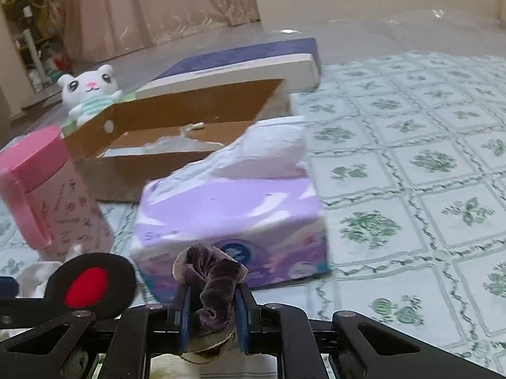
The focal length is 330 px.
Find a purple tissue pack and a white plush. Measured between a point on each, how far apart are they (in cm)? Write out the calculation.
Purple tissue pack: pixel (268, 224), depth ~ 20.9 cm
White plush: pixel (88, 93), depth ~ 61.3 cm
Offset across the image ~ 38.2 cm
Depth offset = 61.3 - 20.9 = 40.4 cm
Straight-line distance = sqrt(offset across the image**2 + depth offset**2) = sqrt(38.2**2 + 40.4**2) = 55.6 cm
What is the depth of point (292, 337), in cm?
7.7
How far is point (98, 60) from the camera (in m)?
2.124
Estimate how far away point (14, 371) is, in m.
0.055
